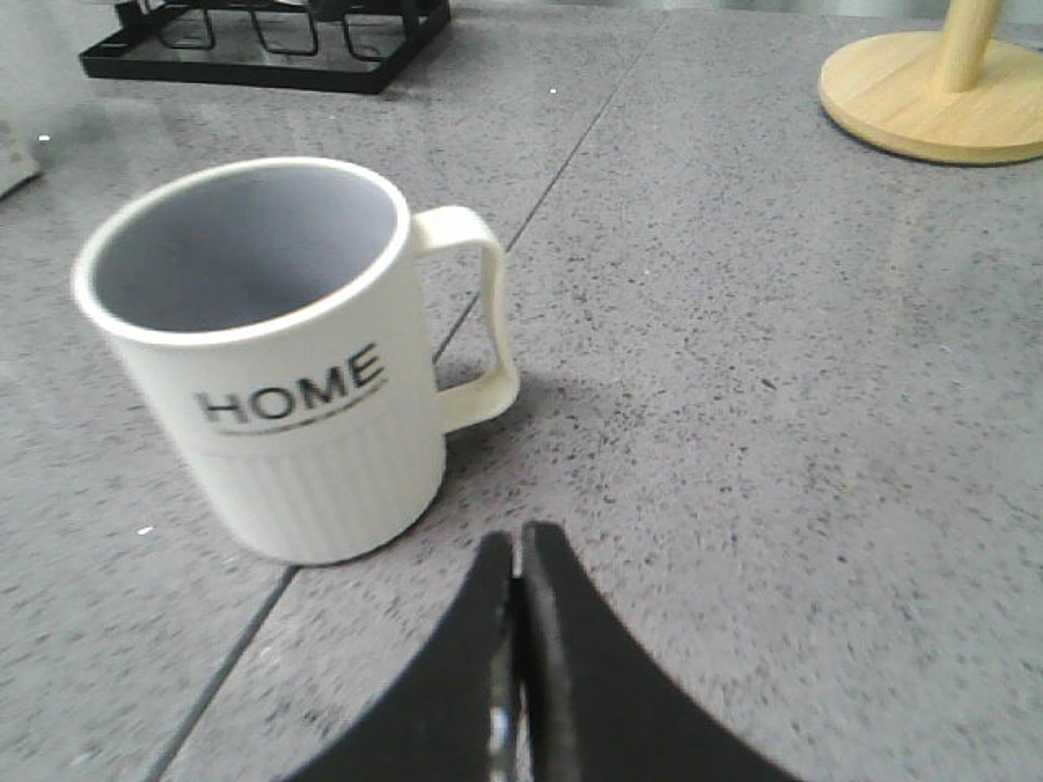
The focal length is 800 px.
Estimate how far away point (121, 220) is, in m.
0.205
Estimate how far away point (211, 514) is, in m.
0.264
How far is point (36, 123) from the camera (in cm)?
50.5
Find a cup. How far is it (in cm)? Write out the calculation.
Location: (251, 289)
Opposite edges: (218, 168), (434, 494)
Apparent span = sqrt((434 - 218)^2 + (494 - 168)^2) = 391 px
Physical span ≈ 11.3 cm
Distance from the camera = focal length * physical span / apparent span = 800 * 11.3 / 391 = 23.1 cm
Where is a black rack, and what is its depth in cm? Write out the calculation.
Location: (323, 44)
Opposite edges: (93, 47), (422, 47)
Apparent span = 422 - 93 = 329 px
Physical span ≈ 23.1 cm
Distance from the camera = focal length * physical span / apparent span = 800 * 23.1 / 329 = 56.2 cm
